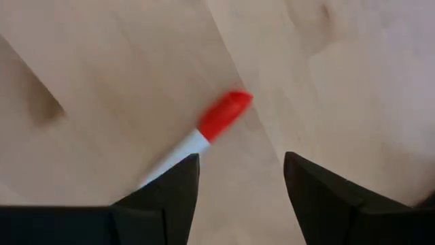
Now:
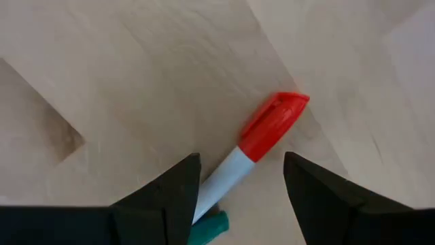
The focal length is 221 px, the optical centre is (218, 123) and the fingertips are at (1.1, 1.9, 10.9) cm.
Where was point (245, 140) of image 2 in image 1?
[202, 123]
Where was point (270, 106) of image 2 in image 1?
[223, 101]
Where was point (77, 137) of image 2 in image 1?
[59, 109]
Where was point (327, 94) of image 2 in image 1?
[265, 95]
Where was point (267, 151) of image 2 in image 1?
[219, 133]
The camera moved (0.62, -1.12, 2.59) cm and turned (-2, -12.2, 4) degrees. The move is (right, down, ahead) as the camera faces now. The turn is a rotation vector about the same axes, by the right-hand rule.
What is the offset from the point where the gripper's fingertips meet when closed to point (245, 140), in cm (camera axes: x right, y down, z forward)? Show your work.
Match in image 1: (202, 123)
Lens distortion: small
With the camera's turn undone = (202, 123) rotated by (2, 12.2, -4) degrees = (249, 115)
Parallax in y = 115 - 140 = -25 px
Pixels from centre = 115 - 123 = -8 px
Depth = (focal length * move down - pixels from centre * move ahead) / parallax = (221 * (-1.12) - (-8) * 2.59) / (-25) = (-247.52 - (-20.72)) / (-25) = -226.8 / (-25) = 9.1 cm
Right of the camera = (x - centre x) * depth / focal length = (245 - 218) * 9.1 / 221 = 1.1 cm
Down from the camera = (y - centre y) * depth / focal length = (140 - 123) * 9.1 / 221 = 0.7 cm
Offset = (right, down, depth) - fingertips = (1.1, 0.7, 9.1) - (1.1, 1.9, 10.9) = (0.0, -1.2, -1.8) cm
Is that point where the fingertips would close? maybe
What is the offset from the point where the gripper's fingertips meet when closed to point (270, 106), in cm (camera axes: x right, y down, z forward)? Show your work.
Match in image 1: (223, 101)
Lens distortion: small
With the camera's turn undone = (223, 101) rotated by (2, 12.2, -4) degrees = (269, 90)
Parallax in y = 90 - 106 = -16 px
Pixels from centre = 90 - 123 = -33 px
Depth = (focal length * move down - pixels from centre * move ahead) / parallax = (221 * (-1.12) - (-33) * 2.59) / (-16) = (-247.52 - (-85.47)) / (-16) = -162.05 / (-16) = 10.1 cm
Right of the camera = (x - centre x) * depth / focal length = (270 - 218) * 10.1 / 221 = 2.4 cm
Down from the camera = (y - centre y) * depth / focal length = (106 - 123) * 10.1 / 221 = -0.8 cm
Offset = (right, down, depth) - fingertips = (2.4, -0.8, 10.1) - (1.1, 1.9, 10.9) = (1.3, -2.7, -0.8) cm
Is that point where the fingertips would close? no
